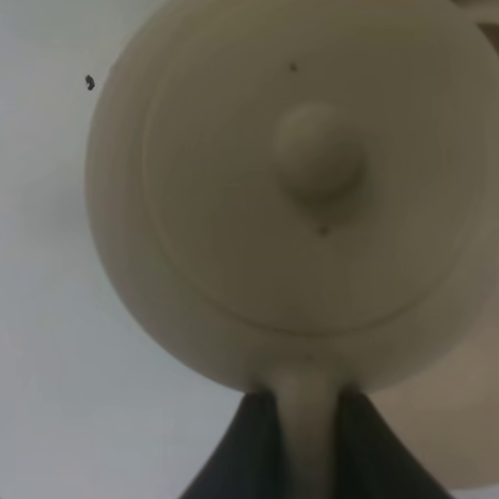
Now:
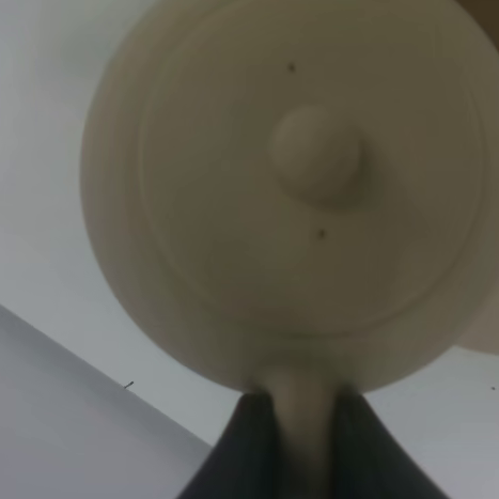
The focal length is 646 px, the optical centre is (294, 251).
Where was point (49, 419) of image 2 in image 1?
out of view
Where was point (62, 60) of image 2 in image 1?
[5, 77]
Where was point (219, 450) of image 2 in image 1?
on the gripper
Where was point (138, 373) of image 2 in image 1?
out of view
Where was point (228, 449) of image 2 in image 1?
on the gripper
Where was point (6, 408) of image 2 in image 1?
out of view
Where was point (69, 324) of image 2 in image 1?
out of view
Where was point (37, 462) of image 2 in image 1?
out of view
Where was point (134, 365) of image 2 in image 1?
out of view
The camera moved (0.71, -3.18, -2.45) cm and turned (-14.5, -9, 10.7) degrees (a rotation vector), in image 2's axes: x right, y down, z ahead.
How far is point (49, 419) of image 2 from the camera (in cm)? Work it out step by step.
Same point in image 1: out of view, so can't triangulate
Depth ≈ 42.3 cm
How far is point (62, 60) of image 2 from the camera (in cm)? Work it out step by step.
Same point in image 1: (5, 77)
Lens distortion: small
Without the rotation = (5, 77) rotated by (14.5, 9, -10.7) degrees = (56, -45)
Parallax in y = -45 − 60 = -105 px
Pixels from centre = -45 − 251 = -296 px
Depth = (focal length × move down − pixels from centre × move ahead) / parallax = (646 × (-3.18) − (-296) × (-2.45)) / (-105) = (-2054.28 − 725.2) / (-105) = -2779.48 / (-105) = 26.5 cm
